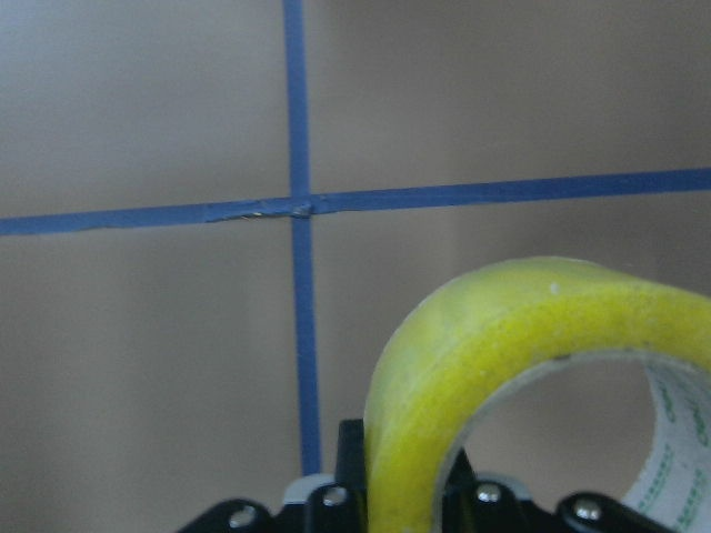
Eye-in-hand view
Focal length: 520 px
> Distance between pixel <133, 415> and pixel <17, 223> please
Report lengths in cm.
12.3 centimeters
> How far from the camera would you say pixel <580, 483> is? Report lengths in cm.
23.5 centimeters
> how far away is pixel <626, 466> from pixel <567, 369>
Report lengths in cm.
5.0 centimeters
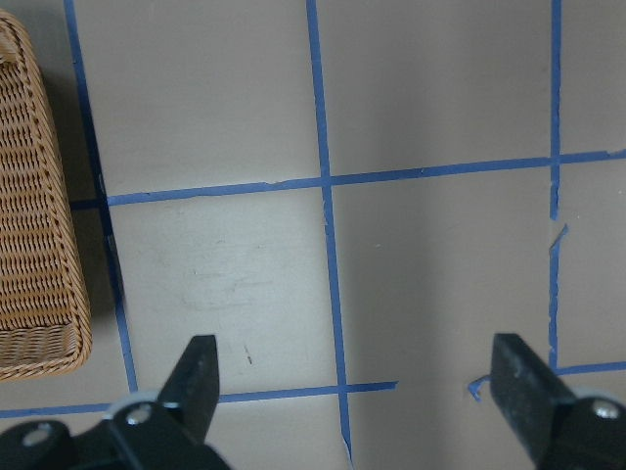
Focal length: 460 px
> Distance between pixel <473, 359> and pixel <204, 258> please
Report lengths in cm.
32.2 centimeters
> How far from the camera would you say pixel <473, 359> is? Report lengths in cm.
51.9 centimeters
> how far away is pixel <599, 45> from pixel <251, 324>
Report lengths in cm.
46.2 centimeters
